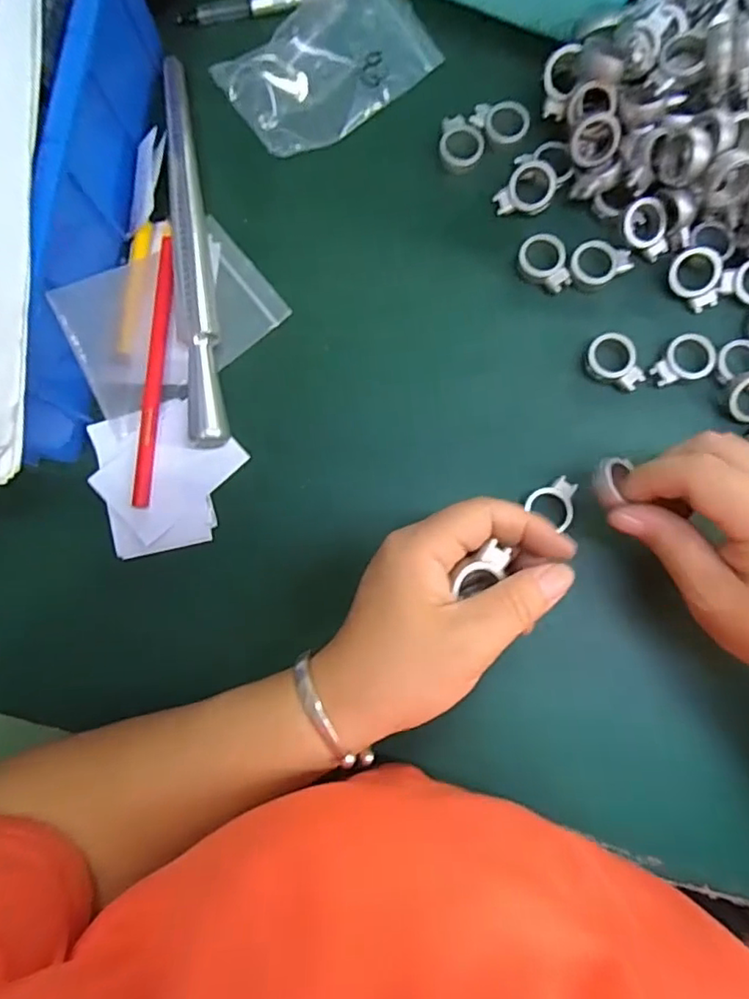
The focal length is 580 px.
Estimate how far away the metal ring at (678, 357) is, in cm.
32.0
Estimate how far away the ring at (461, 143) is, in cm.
33.7
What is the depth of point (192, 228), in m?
0.323
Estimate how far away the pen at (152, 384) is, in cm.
33.0
